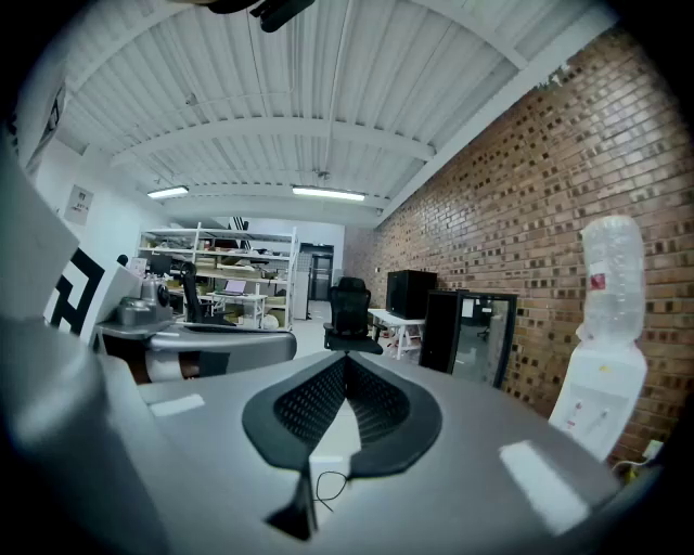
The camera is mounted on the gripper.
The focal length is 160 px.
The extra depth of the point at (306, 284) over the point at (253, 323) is 161 centimetres.
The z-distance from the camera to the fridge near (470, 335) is 83 centimetres.
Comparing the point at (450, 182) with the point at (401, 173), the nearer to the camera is the point at (450, 182).
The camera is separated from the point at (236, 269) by 243 centimetres.
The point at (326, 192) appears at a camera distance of 241 centimetres.
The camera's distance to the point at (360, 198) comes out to 257 centimetres.
